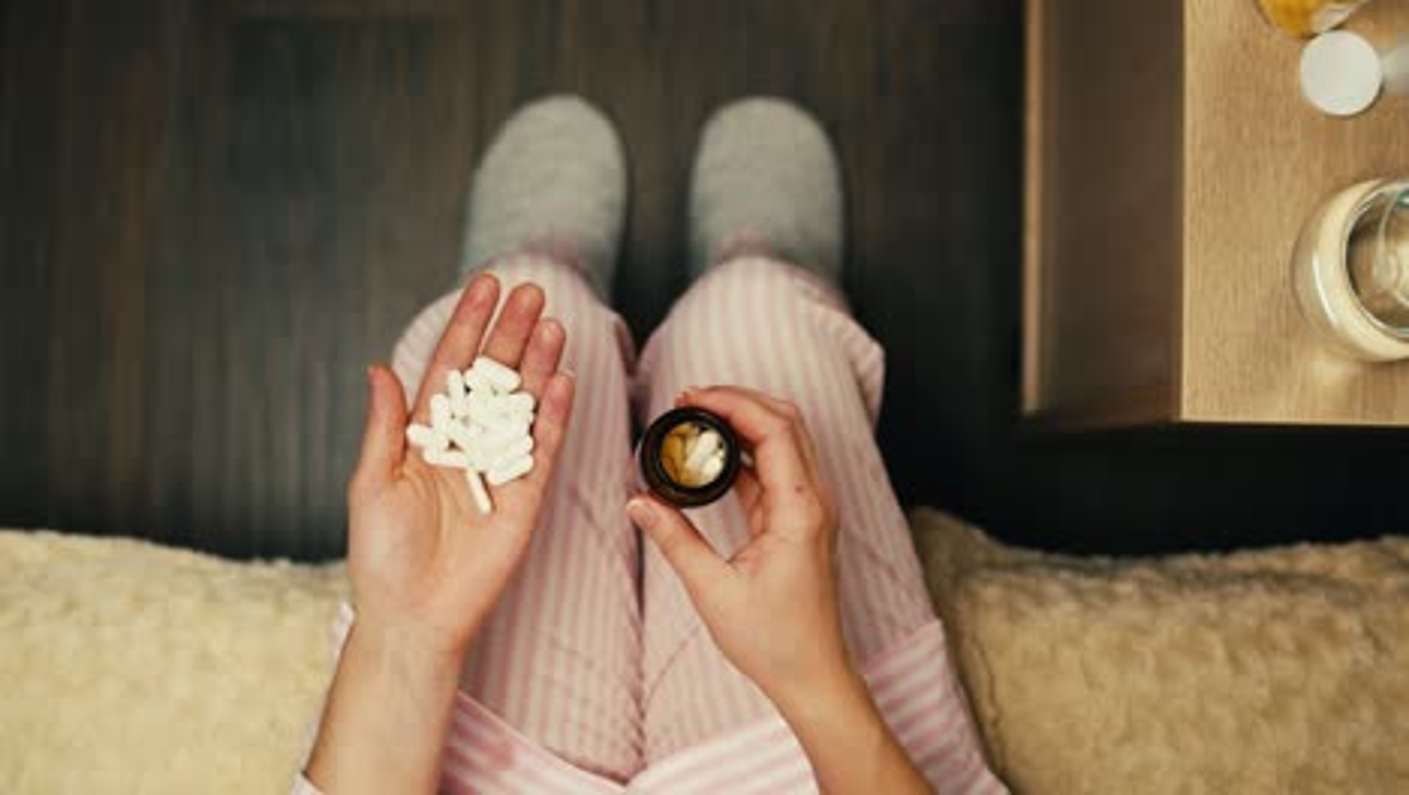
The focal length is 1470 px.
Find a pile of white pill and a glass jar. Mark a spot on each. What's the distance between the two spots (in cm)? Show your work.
Pile of white pill: at (480, 429), depth: about 73.2 cm
Glass jar: at (675, 450), depth: about 70.8 cm
Gap in the image plane: about 9.9 cm
Depth gap = 73.2 - 70.8 = 2.4 cm
Total distance = sqrt(gap in the image plane^2 + depth gap^2) = sqrt(9.9^2 + 2.4^2) = 10.2 cm
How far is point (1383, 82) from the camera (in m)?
0.764
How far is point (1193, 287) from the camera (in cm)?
75.4
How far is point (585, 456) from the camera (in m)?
0.848
